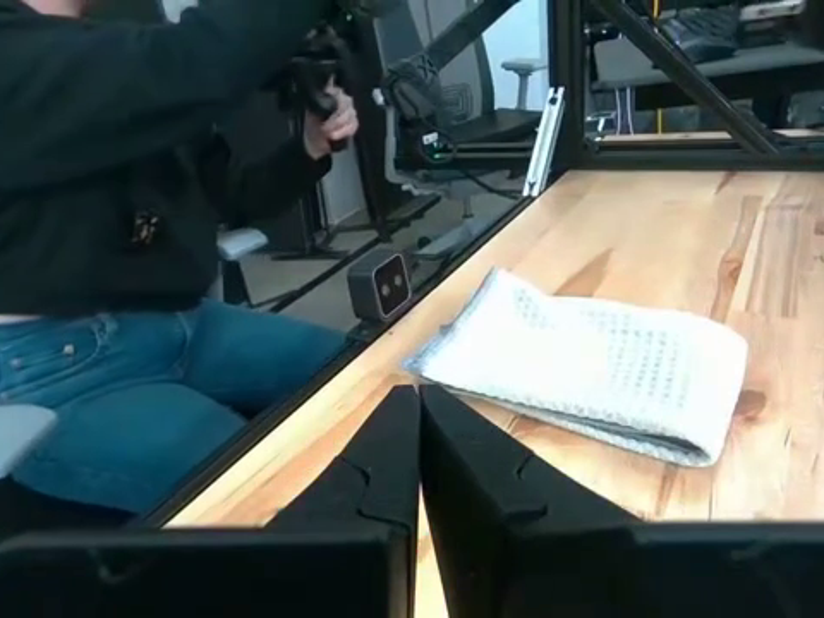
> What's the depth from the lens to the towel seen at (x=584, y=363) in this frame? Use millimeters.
~339 millimeters.
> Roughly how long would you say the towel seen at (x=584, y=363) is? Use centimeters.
~16.8 centimeters.
